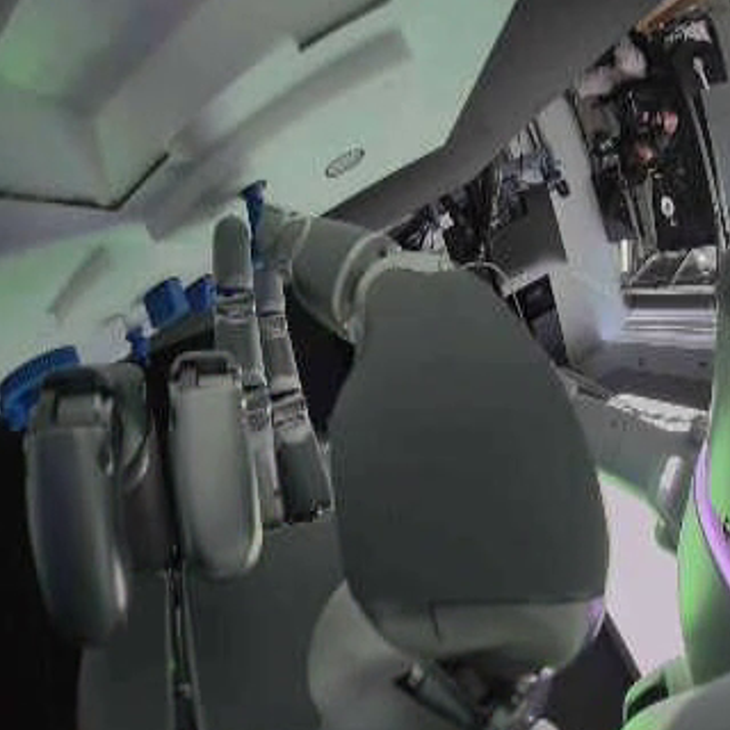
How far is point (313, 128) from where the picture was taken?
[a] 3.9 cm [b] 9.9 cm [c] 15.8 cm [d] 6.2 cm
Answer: [b]
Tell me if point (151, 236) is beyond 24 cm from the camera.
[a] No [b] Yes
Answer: [a]
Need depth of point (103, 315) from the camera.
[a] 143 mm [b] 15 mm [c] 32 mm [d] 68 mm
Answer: [a]
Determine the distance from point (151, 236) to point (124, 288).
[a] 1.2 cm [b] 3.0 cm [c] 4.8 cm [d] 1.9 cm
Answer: [c]
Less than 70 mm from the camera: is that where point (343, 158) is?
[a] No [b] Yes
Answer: [a]
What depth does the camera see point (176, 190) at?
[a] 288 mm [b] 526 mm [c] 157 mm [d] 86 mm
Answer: [d]
